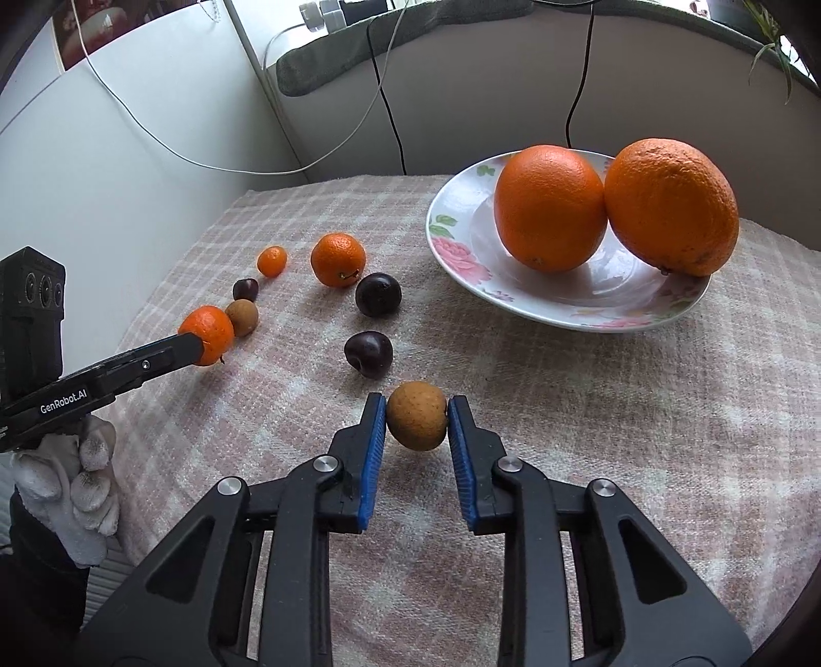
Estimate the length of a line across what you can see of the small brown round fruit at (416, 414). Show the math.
Real span ≈ 2.7 cm
Edges: (416, 380), (416, 451)
Span in the image = 451 - 380 = 71 px
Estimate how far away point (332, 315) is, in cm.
20.3
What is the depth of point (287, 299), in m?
0.229
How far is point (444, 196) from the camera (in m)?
0.199
